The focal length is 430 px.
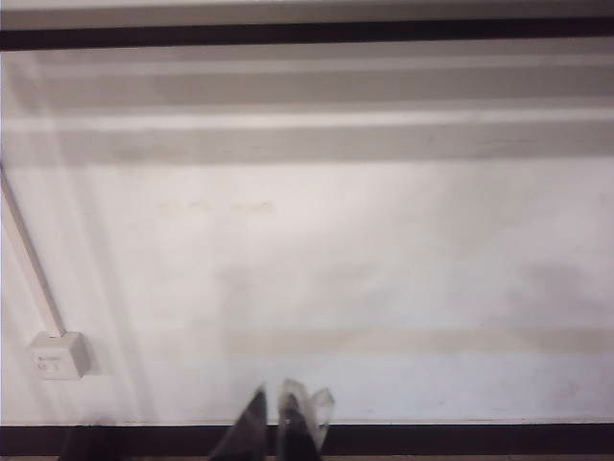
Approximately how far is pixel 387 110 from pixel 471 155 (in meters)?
0.083

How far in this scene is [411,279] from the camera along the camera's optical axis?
438 millimetres

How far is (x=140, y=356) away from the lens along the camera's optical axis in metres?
0.504

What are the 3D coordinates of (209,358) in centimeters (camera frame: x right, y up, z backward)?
(-12.1, -14.6, -50.1)

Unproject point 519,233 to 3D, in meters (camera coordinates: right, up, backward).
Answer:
(0.190, -0.002, -0.407)

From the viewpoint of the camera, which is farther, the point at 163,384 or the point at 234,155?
the point at 163,384

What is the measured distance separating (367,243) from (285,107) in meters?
0.149

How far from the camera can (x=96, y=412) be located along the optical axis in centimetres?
55.8

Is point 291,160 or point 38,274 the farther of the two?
point 38,274

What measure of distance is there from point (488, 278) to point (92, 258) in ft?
1.293

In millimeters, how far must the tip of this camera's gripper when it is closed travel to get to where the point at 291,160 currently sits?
303

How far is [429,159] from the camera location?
0.377 m

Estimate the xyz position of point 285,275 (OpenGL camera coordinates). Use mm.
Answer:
(-30, -44, -439)

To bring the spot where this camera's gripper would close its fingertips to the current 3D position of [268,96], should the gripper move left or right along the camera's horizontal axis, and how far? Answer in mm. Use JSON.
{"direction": "left", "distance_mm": 29}

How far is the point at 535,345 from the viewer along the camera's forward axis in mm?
475

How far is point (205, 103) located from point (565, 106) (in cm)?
28.9

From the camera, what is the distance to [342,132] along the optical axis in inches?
14.47

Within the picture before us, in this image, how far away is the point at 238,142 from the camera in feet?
1.227

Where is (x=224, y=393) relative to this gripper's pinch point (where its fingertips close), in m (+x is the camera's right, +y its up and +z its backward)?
(-0.100, -0.157, -0.434)

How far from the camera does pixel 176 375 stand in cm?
51.7

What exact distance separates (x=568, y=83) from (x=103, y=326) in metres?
0.502

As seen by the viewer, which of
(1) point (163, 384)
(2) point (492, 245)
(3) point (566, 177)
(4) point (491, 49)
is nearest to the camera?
(4) point (491, 49)

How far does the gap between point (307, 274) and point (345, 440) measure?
0.268 meters

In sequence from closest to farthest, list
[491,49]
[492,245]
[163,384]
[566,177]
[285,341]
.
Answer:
[491,49] → [566,177] → [492,245] → [285,341] → [163,384]

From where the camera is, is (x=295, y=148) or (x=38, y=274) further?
(x=38, y=274)

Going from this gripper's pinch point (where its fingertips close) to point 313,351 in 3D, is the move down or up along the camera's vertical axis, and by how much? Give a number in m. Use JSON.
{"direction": "down", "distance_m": 0.096}

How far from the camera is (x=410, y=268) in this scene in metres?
0.431
